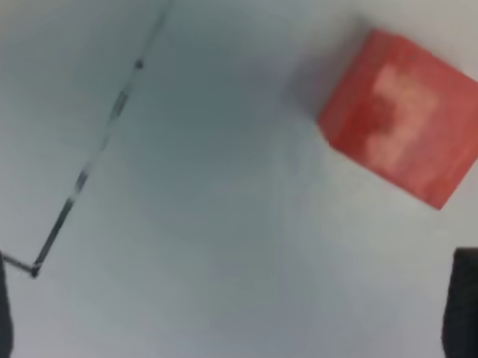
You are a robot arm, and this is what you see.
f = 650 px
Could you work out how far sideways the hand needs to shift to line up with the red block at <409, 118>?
Right by 5.8cm
